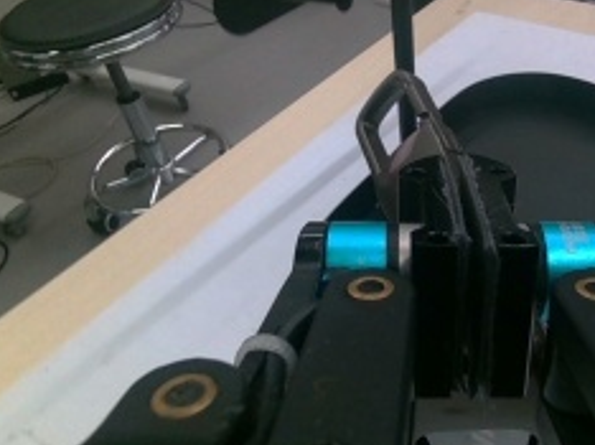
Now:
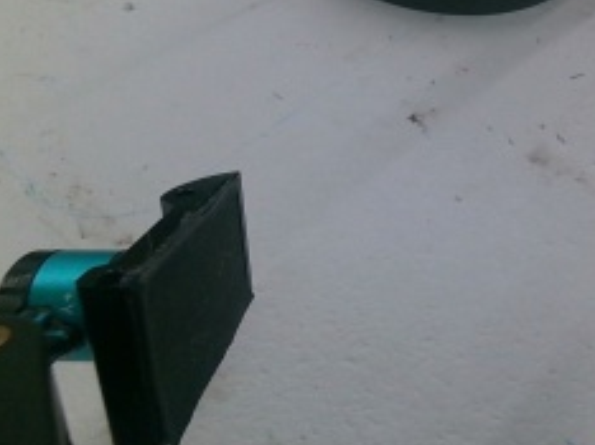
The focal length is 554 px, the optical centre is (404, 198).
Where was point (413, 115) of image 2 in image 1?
out of view
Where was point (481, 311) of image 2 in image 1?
out of view
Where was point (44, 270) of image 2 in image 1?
on the gripper
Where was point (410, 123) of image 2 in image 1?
out of view
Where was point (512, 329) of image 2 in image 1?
out of view
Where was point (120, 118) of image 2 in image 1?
out of view
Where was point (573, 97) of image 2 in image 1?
out of view
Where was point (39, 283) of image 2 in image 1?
on the gripper
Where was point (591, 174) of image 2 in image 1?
out of view
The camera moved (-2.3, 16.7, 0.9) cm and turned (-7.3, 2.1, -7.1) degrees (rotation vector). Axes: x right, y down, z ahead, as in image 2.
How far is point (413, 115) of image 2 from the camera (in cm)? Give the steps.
Match in image 1: out of view, so can't triangulate
Depth: about 22.7 cm
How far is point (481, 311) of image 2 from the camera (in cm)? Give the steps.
Match in image 1: out of view, so can't triangulate
Depth: about 16.9 cm
